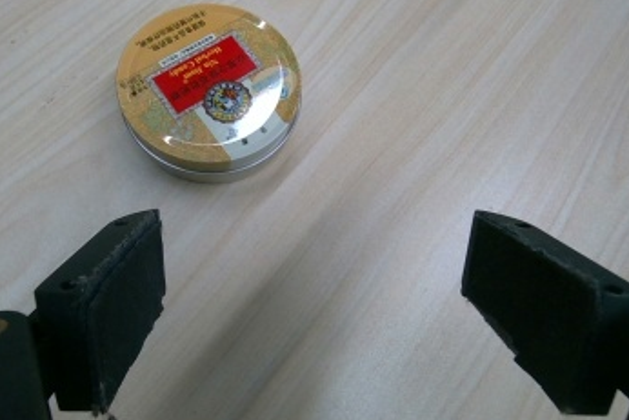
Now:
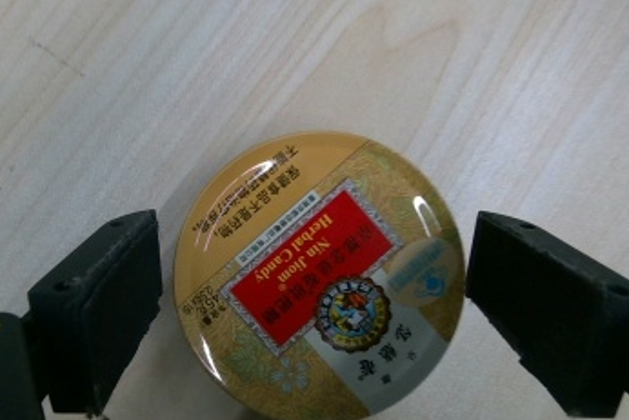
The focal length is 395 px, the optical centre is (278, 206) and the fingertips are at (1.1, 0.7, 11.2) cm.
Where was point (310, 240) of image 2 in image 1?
[206, 58]
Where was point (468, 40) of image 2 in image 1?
[330, 0]
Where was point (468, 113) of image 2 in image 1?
[328, 38]
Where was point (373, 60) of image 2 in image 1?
[270, 3]
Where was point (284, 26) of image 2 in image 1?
out of view
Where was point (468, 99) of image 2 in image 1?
[328, 30]
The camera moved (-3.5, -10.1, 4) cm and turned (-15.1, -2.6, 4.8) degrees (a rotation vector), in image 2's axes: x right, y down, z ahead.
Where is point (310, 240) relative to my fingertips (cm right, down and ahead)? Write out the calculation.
Same point in image 1: (206, 58)
Lens distortion: small
Without the rotation = (206, 58) rotated by (15.1, 2.6, -4.8) degrees = (197, -68)
Parallax in y = -68 − 240 = -308 px
Pixels from centre = -68 − 206 = -274 px
Depth = (focal length × move down − pixels from centre × move ahead) ÷ parallax = (395 × (-10.1) − (-274) × 4) ÷ (-308) = (-3989.5 − (-1096)) ÷ (-308) = -2893.5 ÷ (-308) = 9.4 cm
Right of the camera = (x − centre x) × depth ÷ focal length = (310 − 278) × 9.4 ÷ 395 = 0.8 cm
Down from the camera = (y − centre y) × depth ÷ focal length = (240 − 206) × 9.4 ÷ 395 = 0.8 cm
Offset = (right, down, depth) − fingertips = (0.8, 0.8, 9.4) − (1.1, 0.7, 11.2) = (-0.3, 0.1, -1.8) cm
Would closing now pinch that exact spot? yes
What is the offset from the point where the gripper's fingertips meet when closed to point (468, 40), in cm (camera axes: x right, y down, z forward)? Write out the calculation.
Same point in image 1: (330, 0)
Lens distortion: small
Without the rotation = (330, 0) rotated by (15.1, 2.6, -4.8) degrees = (335, -166)
Parallax in y = -166 − 40 = -206 px
Pixels from centre = -166 − 206 = -372 px
Depth = (focal length × move down − pixels from centre × move ahead) ÷ parallax = (395 × (-10.1) − (-372) × 4) ÷ (-206) = (-3989.5 − (-1488)) ÷ (-206) = -2501.5 ÷ (-206) = 12.1 cm
Right of the camera = (x − centre x) × depth ÷ focal length = (468 − 278) × 12.1 ÷ 395 = 5.8 cm
Down from the camera = (y − centre y) × depth ÷ focal length = (40 − 206) × 12.1 ÷ 395 = -5.1 cm
Offset = (right, down, depth) − fingertips = (5.8, -5.1, 12.1) − (1.1, 0.7, 11.2) = (4.7, -5.8, 0.9) cm
Would closing now pinch that exact spot? no
